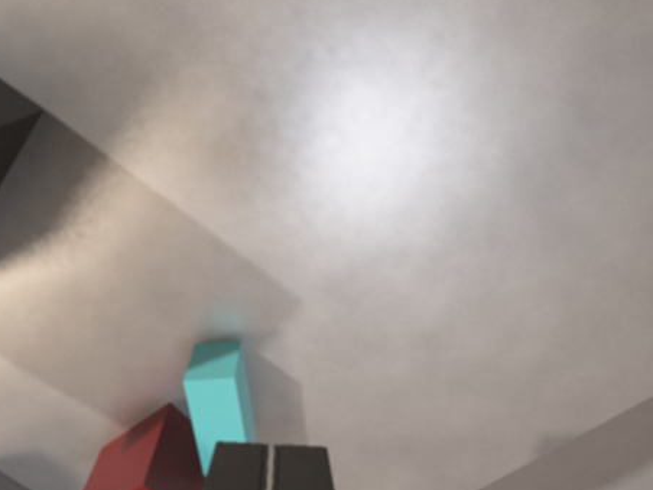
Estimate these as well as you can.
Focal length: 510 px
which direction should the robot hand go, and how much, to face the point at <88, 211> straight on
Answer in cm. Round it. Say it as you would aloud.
Left: eight centimetres; up: one centimetre
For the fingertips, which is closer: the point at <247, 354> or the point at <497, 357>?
The point at <247, 354>
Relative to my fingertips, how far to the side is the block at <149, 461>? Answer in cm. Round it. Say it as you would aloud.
Left: six centimetres
